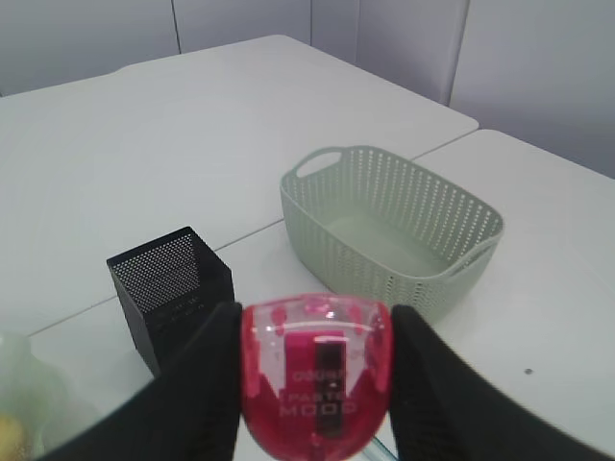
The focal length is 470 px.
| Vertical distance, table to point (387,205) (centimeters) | 2 |
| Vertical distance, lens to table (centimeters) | 36 |
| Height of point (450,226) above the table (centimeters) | 4 |
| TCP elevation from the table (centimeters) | 26 |
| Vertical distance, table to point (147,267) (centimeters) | 9 |
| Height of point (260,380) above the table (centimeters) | 27 |
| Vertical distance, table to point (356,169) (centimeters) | 5 |
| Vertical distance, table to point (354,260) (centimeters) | 8 |
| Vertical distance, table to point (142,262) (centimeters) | 9 |
